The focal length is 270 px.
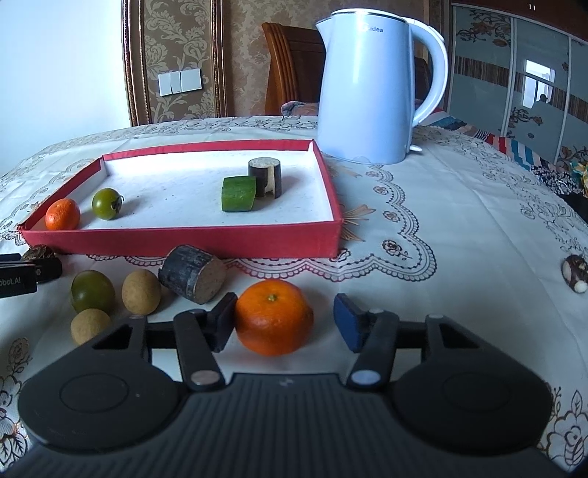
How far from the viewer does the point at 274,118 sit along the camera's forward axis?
623mm

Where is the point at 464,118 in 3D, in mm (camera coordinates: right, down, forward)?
(2292, -1448, 2728)

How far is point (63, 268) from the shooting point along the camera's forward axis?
195 mm

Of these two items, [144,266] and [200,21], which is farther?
[200,21]

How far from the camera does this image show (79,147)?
53.6cm

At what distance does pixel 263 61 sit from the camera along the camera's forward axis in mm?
1146

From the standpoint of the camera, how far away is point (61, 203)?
226 mm

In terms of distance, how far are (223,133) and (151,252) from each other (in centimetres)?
37.0

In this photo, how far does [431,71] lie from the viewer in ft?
6.769

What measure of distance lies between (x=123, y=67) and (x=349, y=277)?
1.057 m

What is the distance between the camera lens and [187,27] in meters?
0.809

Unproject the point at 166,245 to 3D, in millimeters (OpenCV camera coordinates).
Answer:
(-92, 10, 200)

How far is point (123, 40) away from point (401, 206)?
3.454 ft

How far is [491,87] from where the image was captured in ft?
7.382

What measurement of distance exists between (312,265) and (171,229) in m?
0.108

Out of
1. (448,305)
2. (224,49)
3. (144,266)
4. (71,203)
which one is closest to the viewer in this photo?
(448,305)

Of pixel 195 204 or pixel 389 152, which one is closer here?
pixel 195 204

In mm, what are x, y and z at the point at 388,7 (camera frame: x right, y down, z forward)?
(794, -1713, 1452)

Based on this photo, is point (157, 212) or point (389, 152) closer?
point (157, 212)

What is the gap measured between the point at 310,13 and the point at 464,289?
62.30 inches

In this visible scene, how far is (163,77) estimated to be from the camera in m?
0.860

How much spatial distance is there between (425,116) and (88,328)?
487mm

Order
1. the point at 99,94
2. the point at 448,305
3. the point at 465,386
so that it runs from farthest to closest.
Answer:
the point at 99,94 > the point at 448,305 > the point at 465,386
